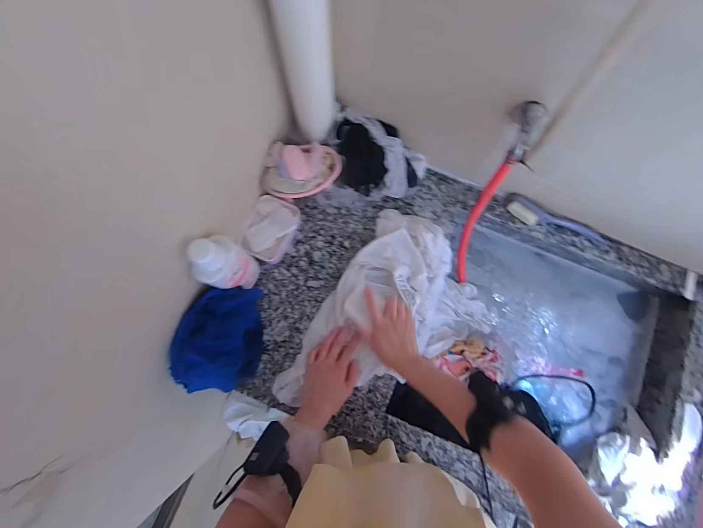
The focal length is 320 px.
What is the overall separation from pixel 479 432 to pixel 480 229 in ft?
1.723

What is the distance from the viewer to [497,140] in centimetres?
55.5

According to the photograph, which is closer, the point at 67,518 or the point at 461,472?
the point at 67,518

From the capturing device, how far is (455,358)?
0.726 metres

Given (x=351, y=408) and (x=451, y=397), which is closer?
(x=451, y=397)

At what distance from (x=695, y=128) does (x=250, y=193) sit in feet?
3.644

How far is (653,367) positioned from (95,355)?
1146 millimetres

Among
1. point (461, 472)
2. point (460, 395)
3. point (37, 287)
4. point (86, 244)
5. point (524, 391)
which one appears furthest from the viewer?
point (524, 391)

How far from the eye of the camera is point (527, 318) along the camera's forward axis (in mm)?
801

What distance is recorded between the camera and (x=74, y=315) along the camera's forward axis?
16.95 inches

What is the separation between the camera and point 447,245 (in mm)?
686

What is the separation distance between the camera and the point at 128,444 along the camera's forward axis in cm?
53.9

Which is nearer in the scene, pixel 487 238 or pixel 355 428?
pixel 355 428

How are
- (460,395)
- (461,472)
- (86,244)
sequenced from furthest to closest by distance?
(461,472), (460,395), (86,244)

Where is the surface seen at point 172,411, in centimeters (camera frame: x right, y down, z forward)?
(-35.1, 28.8, 62.7)

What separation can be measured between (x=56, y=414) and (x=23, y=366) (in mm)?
100

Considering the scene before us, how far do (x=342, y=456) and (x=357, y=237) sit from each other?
41.1 centimetres

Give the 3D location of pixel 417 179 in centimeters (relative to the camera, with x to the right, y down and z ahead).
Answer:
(14.2, -18.3, 69.3)

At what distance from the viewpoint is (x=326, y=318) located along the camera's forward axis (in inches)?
25.65

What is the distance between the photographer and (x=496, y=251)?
82.1cm

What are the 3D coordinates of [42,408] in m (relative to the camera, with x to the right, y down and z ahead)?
(-0.390, 0.181, 0.404)

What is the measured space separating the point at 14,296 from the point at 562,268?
1016 millimetres

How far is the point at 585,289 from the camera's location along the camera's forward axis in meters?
0.809
